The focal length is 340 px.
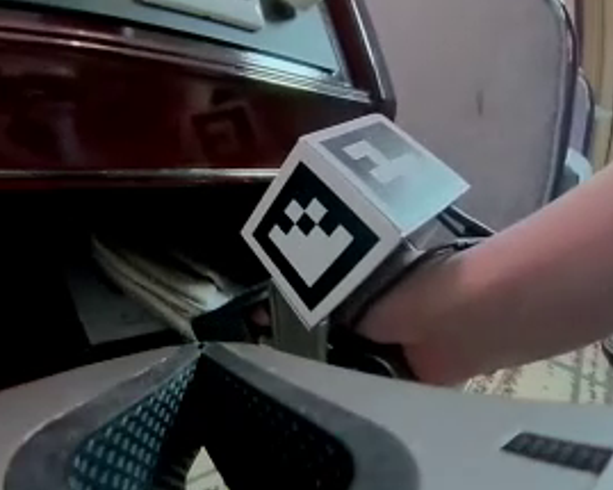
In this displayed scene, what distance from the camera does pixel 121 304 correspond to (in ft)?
1.12

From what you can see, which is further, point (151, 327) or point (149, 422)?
point (151, 327)

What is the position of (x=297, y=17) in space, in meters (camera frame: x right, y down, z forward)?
(0.002, -0.175, 0.235)

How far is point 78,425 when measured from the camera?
2.32 inches

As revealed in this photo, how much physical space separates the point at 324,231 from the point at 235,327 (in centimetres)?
10.4

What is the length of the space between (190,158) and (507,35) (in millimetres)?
555

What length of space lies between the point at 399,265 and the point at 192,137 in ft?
0.43

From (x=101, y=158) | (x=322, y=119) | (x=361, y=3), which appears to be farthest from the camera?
(x=361, y=3)

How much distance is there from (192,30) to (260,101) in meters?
0.06

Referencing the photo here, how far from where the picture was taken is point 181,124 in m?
0.17

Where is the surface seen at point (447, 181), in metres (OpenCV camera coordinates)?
(0.074, -0.031, 0.181)

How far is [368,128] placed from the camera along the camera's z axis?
7.34 inches

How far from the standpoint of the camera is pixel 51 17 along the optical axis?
4.08 inches

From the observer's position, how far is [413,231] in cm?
15.2

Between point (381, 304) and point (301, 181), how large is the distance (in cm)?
8.0

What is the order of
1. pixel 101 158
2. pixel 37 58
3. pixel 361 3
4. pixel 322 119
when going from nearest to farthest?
pixel 37 58 → pixel 101 158 → pixel 322 119 → pixel 361 3

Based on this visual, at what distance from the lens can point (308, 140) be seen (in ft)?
0.53

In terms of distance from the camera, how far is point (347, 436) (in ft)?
0.22

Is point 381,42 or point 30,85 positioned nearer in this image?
point 30,85

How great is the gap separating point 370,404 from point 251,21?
21.3cm

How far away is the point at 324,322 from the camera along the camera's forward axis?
18.5 cm

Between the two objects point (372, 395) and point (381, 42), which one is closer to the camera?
point (372, 395)

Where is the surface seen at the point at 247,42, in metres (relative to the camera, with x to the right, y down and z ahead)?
(-0.032, -0.127, 0.191)
